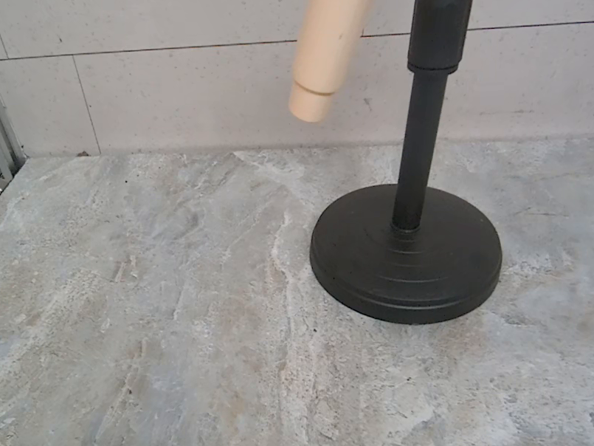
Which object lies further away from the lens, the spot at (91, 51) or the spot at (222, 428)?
Comparing the spot at (222, 428) and the spot at (91, 51), the more distant object is the spot at (91, 51).
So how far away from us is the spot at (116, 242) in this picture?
The spot at (116, 242) is at a depth of 34.9 centimeters.
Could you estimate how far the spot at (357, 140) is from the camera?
Looking through the camera, the spot at (357, 140) is about 47.8 centimeters away.
